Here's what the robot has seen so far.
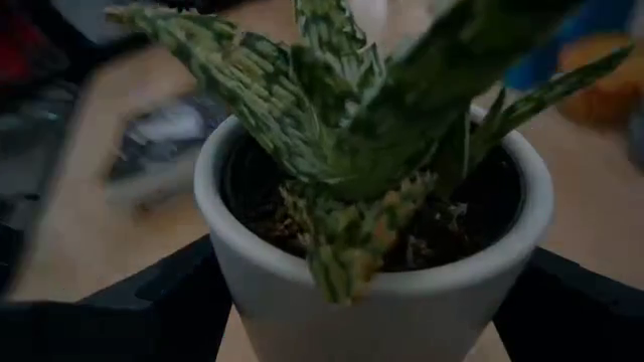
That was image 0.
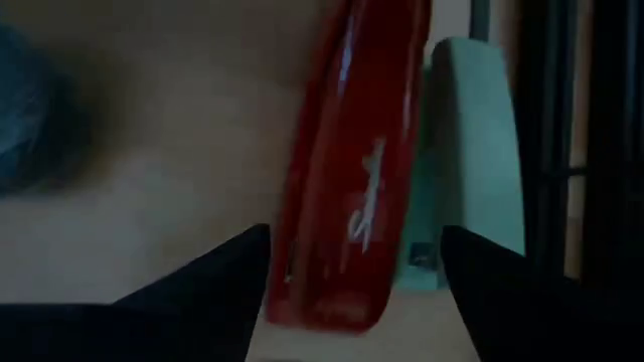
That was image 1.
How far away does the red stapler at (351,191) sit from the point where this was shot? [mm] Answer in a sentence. The image puts the red stapler at (351,191) at a depth of 112 mm.
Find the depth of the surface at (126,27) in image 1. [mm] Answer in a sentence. The surface at (126,27) in image 1 appears at a camera distance of 154 mm.
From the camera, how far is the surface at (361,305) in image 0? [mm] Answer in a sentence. The camera is separated from the surface at (361,305) in image 0 by 53 mm.
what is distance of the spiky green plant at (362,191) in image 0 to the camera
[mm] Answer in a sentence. The spiky green plant at (362,191) in image 0 has a depth from the camera of 58 mm.
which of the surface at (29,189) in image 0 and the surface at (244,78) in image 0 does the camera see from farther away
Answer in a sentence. Measured from the camera, the farther of the surface at (29,189) in image 0 and the surface at (244,78) in image 0 is the surface at (29,189) in image 0.
